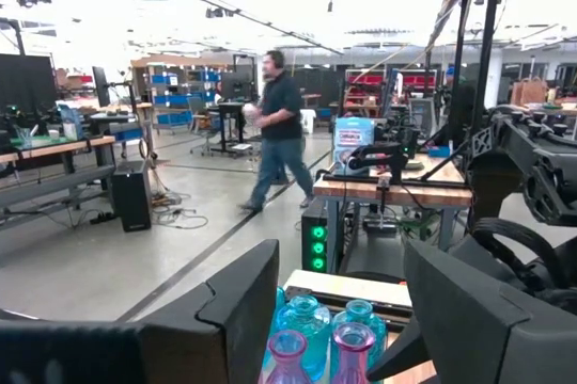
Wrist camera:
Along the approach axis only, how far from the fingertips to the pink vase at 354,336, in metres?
0.147

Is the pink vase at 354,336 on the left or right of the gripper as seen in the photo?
right

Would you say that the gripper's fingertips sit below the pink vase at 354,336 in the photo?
no

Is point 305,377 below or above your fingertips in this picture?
below

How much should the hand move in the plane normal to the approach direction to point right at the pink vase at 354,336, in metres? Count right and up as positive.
0.024, -0.166

